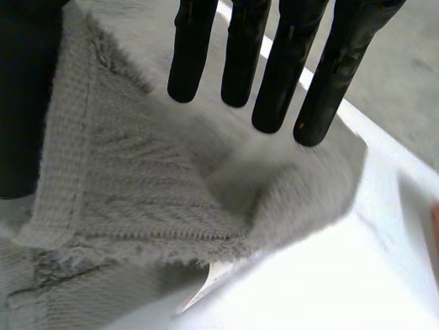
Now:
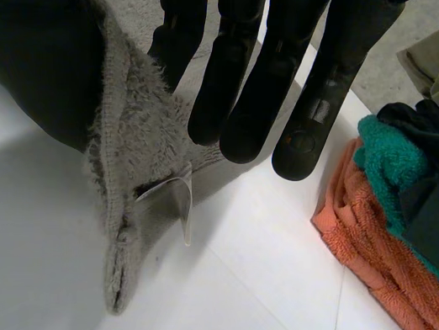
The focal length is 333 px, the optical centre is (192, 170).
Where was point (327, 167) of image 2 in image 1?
[429, 248]
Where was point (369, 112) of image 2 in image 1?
[423, 163]
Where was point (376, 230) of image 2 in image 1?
out of view
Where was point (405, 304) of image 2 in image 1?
out of view
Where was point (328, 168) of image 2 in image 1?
[431, 250]
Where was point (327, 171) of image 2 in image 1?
[431, 254]
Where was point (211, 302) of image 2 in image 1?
out of view
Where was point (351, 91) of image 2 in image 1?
[399, 143]
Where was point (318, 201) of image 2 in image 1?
out of view
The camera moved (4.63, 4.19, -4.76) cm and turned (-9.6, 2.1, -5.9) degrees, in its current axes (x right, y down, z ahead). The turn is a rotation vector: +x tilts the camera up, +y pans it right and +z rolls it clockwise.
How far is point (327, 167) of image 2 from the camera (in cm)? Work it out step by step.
Match in image 1: (429, 248)
Lens distortion: small
Without the rotation = (429, 248) rotated by (9.6, -2.1, 5.9) degrees = (399, 212)
Disparity in x = 399 - 327 = 72 px
Pixels from centre = 399 - 192 = 207 px
Depth = (focal length * move right - pixels from centre * move ahead) / disparity = (333 * 4.63 - 207 * (-4.76)) / 72 = (1541.79 - (-985.32)) / 72 = 2527.11 / 72 = 35.1 cm
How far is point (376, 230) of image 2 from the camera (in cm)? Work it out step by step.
Match in image 1: out of view, so can't triangulate
Depth ≈ 24.8 cm
